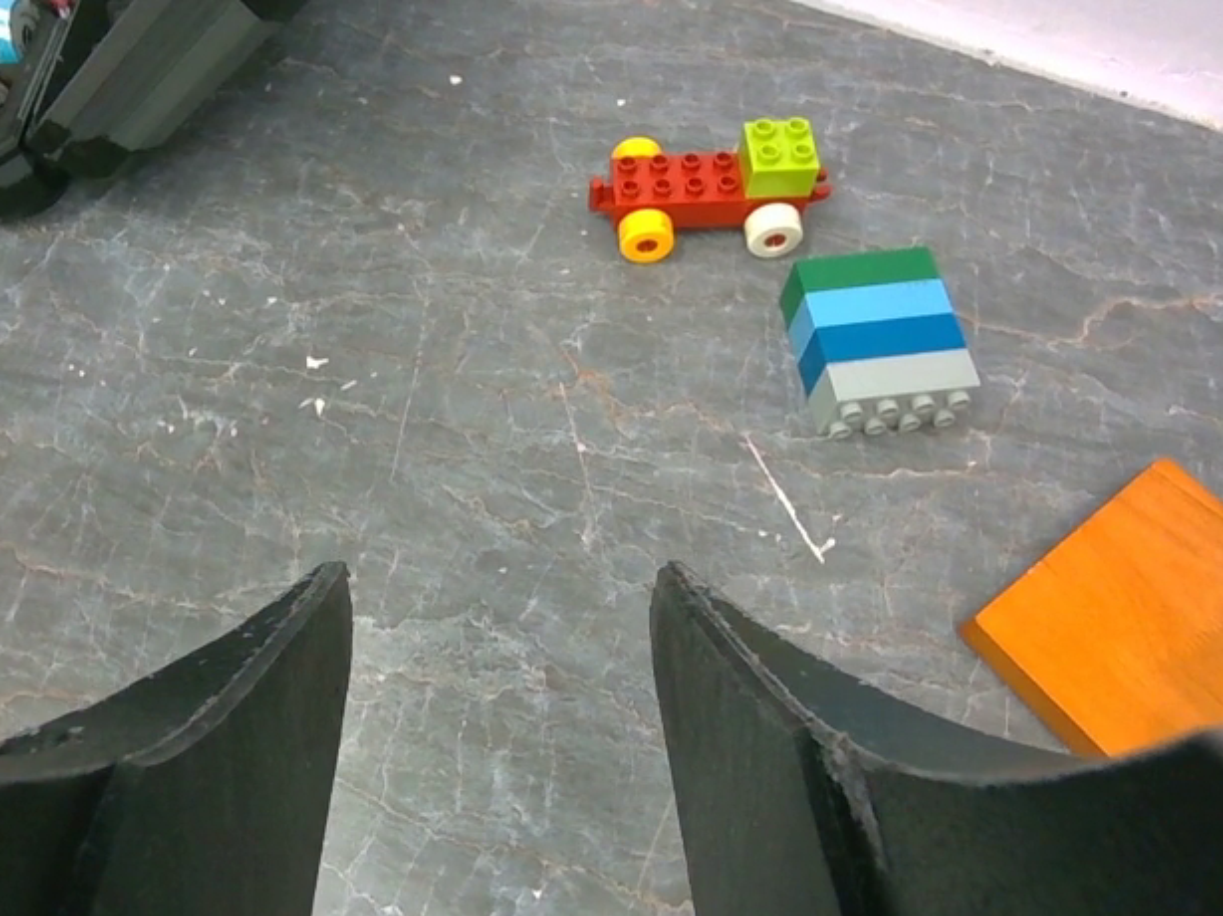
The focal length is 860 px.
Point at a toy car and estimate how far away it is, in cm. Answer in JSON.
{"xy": [751, 188], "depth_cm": 41.5}
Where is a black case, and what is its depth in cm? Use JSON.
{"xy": [124, 68], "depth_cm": 36.6}
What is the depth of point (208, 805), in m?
0.077
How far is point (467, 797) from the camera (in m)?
0.338
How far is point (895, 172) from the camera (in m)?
0.459
